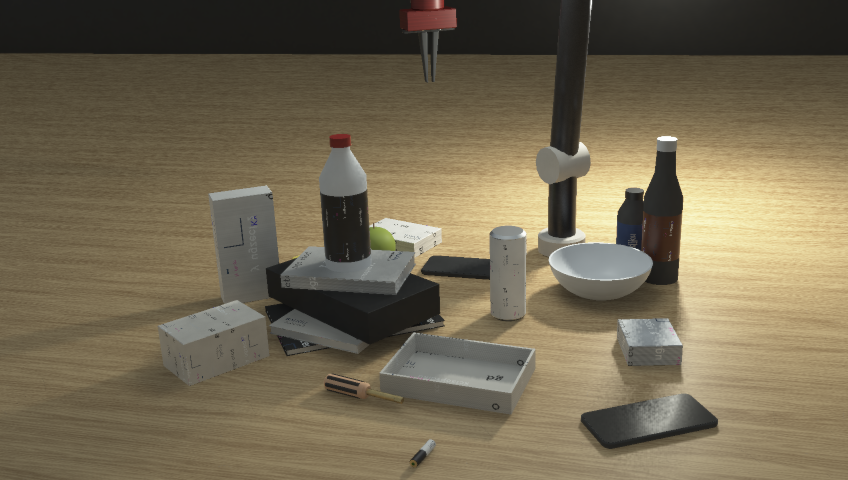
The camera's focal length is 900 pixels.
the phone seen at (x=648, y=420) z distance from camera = 1.05m
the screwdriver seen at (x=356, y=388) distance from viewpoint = 1.13m
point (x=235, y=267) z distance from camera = 1.40m
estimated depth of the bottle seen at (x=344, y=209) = 1.26m
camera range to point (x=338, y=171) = 1.25m
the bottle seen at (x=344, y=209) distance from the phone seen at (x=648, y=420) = 0.50m
